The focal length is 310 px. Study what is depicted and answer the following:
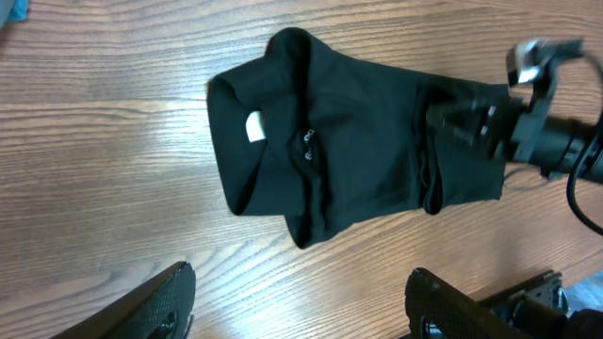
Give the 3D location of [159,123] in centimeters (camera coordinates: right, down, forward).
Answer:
(-14.0, -4.6, 29.8)

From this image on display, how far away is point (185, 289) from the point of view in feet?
0.308

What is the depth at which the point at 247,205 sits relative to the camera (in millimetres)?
314

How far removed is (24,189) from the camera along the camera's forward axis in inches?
10.24

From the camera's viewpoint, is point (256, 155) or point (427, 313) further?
point (256, 155)

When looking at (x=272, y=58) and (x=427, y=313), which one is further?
(x=272, y=58)

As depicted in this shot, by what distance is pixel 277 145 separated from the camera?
13.50 inches

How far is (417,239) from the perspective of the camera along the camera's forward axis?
1.504ft

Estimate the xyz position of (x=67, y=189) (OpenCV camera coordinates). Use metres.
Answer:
(-0.212, 0.017, 0.272)

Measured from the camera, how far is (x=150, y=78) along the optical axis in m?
0.291

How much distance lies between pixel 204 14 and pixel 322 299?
36.1cm

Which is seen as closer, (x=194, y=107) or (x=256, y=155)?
(x=194, y=107)

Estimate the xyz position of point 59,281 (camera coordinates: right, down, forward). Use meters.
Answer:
(-0.223, 0.101, 0.277)

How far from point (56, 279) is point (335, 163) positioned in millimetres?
284

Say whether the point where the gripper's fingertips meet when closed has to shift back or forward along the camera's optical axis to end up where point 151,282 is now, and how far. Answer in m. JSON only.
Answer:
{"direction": "back", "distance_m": 0.020}

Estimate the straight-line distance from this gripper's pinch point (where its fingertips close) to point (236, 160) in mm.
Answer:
248

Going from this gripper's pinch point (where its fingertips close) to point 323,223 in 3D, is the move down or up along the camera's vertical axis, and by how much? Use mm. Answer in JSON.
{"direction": "down", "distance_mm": 25}

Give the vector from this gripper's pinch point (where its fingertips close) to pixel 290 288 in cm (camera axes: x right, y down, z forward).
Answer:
(-1.4, 11.2, 28.2)

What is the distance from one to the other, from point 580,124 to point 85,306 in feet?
1.690

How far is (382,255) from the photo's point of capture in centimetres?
43.4

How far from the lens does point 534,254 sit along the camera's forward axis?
23.40 inches

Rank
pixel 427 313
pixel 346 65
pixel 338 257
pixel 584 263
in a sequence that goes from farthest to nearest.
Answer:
1. pixel 584 263
2. pixel 338 257
3. pixel 346 65
4. pixel 427 313

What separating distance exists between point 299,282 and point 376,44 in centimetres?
31.8

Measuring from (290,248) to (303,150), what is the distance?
0.396ft

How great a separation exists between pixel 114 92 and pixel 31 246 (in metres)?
0.153

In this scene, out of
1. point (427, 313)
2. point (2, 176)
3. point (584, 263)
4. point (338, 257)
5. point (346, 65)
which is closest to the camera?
point (427, 313)

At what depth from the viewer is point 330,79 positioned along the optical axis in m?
0.324
